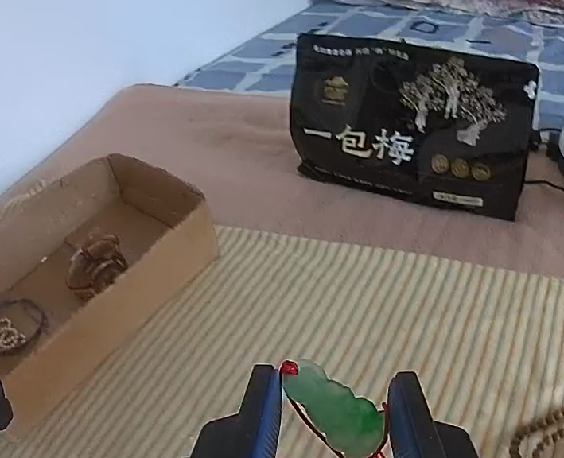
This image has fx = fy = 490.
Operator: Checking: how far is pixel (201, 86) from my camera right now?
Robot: around 81.8cm
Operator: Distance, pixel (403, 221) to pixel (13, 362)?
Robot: around 37.2cm
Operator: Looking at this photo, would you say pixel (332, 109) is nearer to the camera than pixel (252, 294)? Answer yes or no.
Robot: no
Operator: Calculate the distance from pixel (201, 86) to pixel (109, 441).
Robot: around 64.7cm
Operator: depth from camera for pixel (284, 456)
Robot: around 28.2cm
